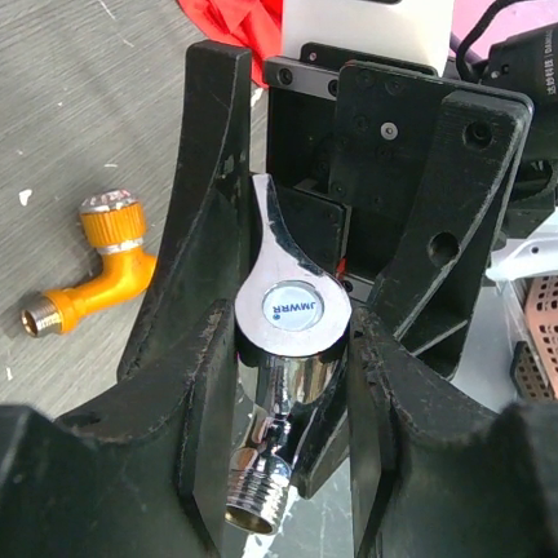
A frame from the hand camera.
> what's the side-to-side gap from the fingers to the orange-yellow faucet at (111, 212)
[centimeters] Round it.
The left-right offset of the orange-yellow faucet at (111, 212) with respect to the end effector is 11 centimeters left.
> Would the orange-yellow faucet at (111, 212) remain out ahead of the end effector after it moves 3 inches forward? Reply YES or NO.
YES
